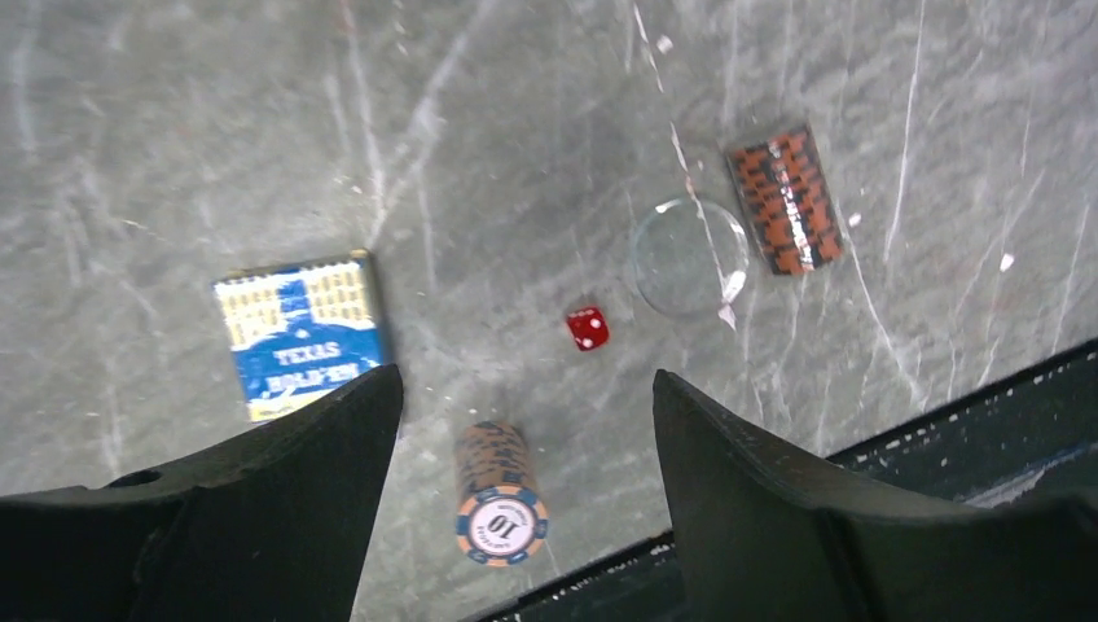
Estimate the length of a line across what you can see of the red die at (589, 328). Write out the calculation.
Physical span ≈ 2.1 cm
Edges: (580, 308), (597, 346)
Span in pixels = √((597 - 580)² + (346 - 308)²) = 42 px
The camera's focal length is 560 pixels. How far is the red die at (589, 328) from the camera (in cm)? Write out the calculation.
Depth = focal length × physical span / span in pixels = 560 × 2.1 / 42 = 28.0 cm
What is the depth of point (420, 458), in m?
0.300
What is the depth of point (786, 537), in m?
0.065
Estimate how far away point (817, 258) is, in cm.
26.7
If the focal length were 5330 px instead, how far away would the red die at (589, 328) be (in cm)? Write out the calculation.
Depth = focal length × physical span / span in pixels = 5330 × 2.1 / 42 = 266.5 cm
